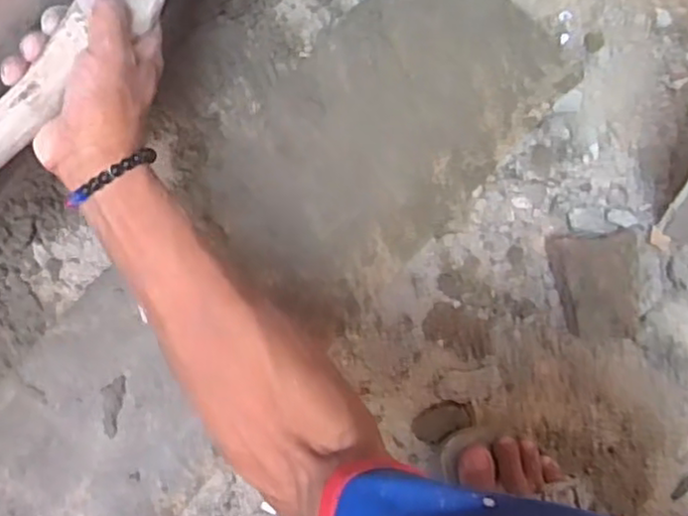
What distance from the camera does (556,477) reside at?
591 millimetres

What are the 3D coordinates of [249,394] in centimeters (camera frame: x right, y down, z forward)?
(-5.8, 8.1, 41.6)

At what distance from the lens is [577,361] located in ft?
2.055

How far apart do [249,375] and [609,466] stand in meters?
0.369

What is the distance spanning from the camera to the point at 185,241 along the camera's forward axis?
412 mm

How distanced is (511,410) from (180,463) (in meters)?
0.281

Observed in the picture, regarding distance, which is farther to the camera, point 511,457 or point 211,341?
point 511,457

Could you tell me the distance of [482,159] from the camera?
592 millimetres

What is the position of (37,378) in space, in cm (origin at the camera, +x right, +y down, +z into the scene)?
(-24.8, 9.7, 54.6)

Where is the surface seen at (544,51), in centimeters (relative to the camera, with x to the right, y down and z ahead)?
(16.3, -17.1, 60.1)

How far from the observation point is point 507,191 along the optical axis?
0.626 metres

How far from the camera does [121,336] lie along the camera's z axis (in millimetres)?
553

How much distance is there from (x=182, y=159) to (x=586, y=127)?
35.7cm

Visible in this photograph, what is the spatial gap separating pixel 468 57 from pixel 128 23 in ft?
0.961

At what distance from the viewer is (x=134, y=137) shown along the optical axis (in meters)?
0.409

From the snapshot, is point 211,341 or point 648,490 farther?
point 648,490

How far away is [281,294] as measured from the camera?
22.43 inches

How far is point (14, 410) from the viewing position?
0.542 m

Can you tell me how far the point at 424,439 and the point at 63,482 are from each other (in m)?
0.297

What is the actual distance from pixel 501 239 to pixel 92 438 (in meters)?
0.378
